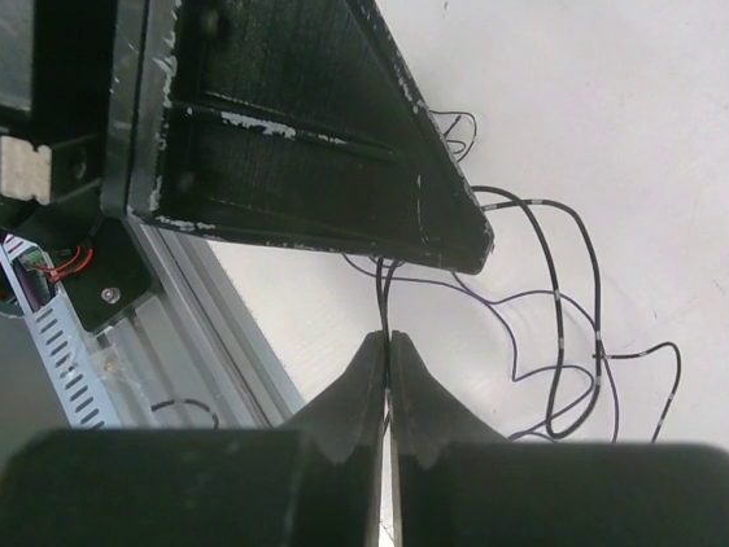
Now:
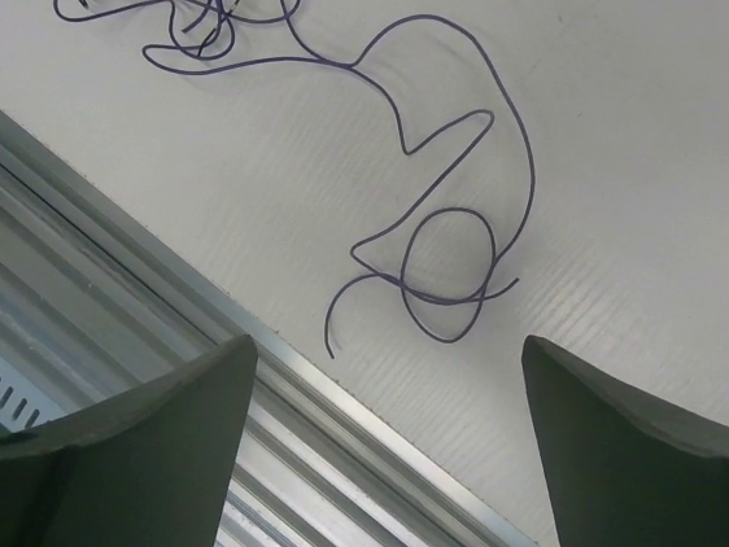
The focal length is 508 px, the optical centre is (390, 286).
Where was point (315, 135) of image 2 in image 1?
[444, 342]
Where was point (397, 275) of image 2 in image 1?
hidden
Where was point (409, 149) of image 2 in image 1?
[515, 377]
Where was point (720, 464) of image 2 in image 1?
on the gripper
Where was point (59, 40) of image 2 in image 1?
hidden
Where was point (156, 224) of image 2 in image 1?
[294, 369]
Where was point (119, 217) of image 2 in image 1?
[268, 353]
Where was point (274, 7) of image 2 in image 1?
hidden
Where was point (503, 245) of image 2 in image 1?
hidden
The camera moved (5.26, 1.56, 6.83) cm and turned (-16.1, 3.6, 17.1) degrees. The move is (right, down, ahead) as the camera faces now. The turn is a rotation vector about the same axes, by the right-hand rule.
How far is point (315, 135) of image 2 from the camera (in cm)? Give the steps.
In image 1: (444, 342)
Lens distortion: small
With the camera's turn undone = (444, 342) rotated by (16.1, -3.6, -17.1) degrees = (405, 186)
Disparity in x = 405 − 315 = 90 px
Pixels from centre = 405 − 390 = 15 px
Depth = (focal length × move right − pixels from centre × move ahead) / disparity = (508 × 5.26 − 15 × 6.83) / 90 = (2672.08 − 102.45) / 90 = 2569.63 / 90 = 28.6 cm
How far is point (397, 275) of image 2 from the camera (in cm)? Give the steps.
In image 1: hidden, so can't triangulate
Depth ≈ 28.4 cm
